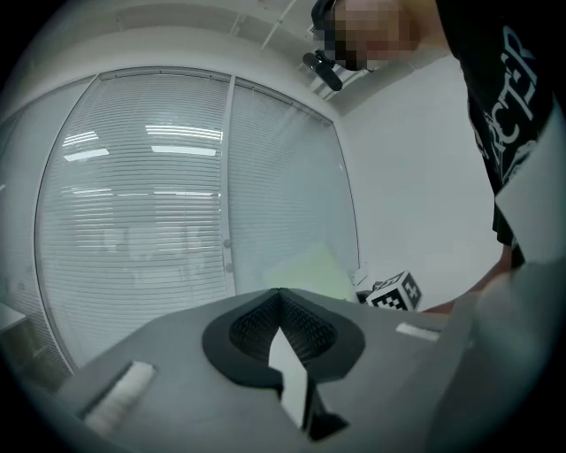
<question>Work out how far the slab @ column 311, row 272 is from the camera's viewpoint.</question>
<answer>About 80.3 centimeters</answer>
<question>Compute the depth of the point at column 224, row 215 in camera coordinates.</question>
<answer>About 56.3 centimeters</answer>
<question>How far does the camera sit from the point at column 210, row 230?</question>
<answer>About 53.2 centimeters</answer>
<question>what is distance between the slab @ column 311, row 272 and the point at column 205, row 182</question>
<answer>About 76.6 centimeters</answer>
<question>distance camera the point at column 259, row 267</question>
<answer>About 63.3 centimeters</answer>
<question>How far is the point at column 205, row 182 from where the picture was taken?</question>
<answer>About 54.0 centimeters</answer>
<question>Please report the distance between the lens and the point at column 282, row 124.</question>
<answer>About 83.9 centimeters</answer>
